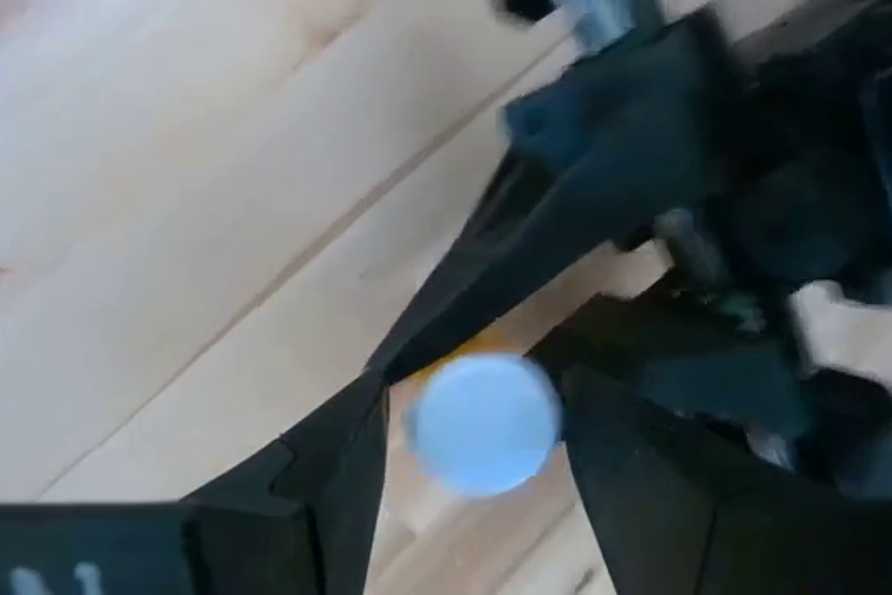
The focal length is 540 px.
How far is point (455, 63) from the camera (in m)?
0.18
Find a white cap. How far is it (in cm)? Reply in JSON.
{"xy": [488, 412], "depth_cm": 9.4}
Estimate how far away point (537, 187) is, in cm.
13.0
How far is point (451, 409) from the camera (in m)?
0.09
